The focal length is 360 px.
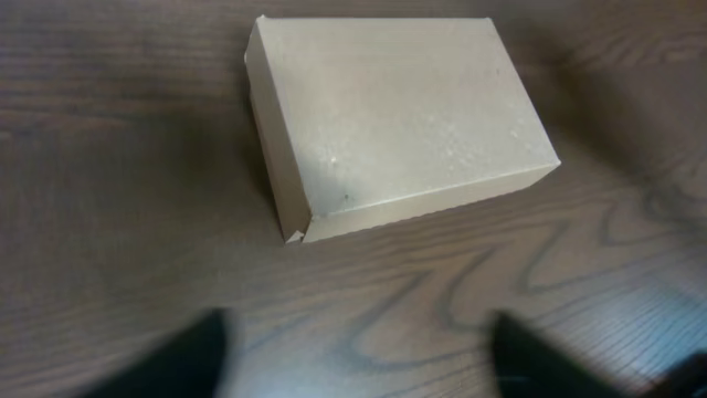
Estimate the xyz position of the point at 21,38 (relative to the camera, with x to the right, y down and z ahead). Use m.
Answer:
(-0.253, -0.122, 0.269)

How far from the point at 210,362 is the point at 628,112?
60.0cm

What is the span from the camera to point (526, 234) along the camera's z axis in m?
0.38

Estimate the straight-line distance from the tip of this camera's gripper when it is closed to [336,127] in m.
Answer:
0.14

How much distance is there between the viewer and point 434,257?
1.094 ft

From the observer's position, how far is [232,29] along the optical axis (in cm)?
32.8

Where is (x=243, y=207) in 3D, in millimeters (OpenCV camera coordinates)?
(-91, 6, 290)

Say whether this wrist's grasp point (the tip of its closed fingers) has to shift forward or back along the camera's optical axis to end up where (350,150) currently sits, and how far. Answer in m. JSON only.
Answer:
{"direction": "forward", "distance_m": 0.117}

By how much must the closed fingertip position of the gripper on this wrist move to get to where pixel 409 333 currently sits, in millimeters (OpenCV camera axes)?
(46, 81, 211)

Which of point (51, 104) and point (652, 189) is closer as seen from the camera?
point (51, 104)

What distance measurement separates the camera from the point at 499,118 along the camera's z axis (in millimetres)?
260

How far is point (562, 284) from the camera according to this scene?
37.4 cm

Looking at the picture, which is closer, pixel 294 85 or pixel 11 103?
pixel 294 85

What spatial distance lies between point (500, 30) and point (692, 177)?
344 millimetres

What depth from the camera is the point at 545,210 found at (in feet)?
1.29

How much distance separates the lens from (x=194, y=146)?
0.29m

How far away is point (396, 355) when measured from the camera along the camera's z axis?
0.977 ft

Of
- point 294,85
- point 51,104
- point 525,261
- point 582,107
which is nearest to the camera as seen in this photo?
point 294,85

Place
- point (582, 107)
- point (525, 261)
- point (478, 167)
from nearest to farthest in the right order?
point (478, 167)
point (525, 261)
point (582, 107)

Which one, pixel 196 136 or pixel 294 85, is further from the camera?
pixel 196 136

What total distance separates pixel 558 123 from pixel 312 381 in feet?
1.32

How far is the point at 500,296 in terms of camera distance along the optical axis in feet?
1.13

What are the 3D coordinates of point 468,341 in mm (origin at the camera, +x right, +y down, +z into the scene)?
(101, 128, 323)

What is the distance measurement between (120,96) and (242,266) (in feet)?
0.54

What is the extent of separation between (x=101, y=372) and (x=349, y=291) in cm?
17.9

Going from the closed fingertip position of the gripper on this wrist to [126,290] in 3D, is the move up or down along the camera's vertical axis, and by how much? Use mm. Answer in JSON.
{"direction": "down", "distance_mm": 30}

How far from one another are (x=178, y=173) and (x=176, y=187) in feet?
0.04
